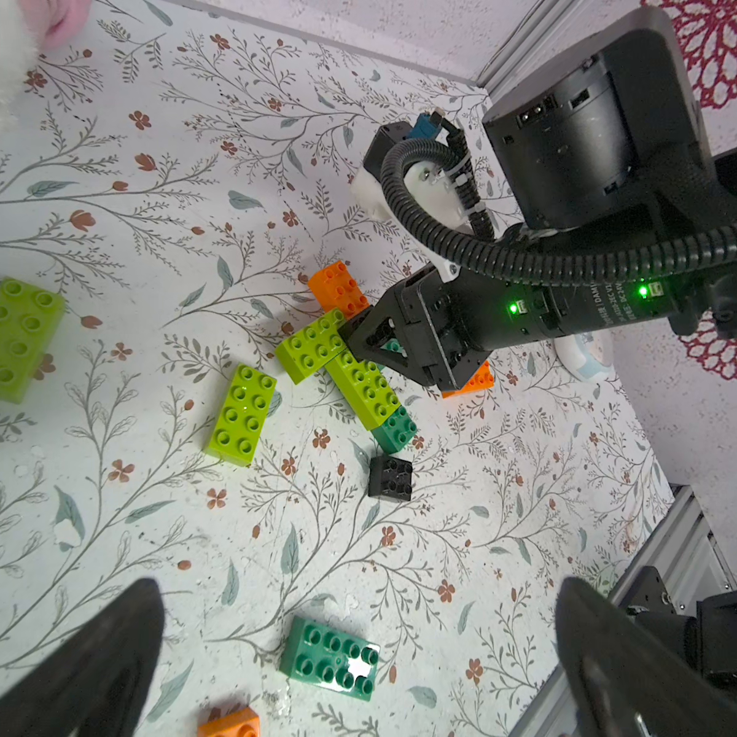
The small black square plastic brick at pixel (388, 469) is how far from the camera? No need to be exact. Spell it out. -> Three hundred forty-seven millimetres.
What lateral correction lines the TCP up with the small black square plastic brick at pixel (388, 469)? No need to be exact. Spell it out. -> Nineteen millimetres to the right.
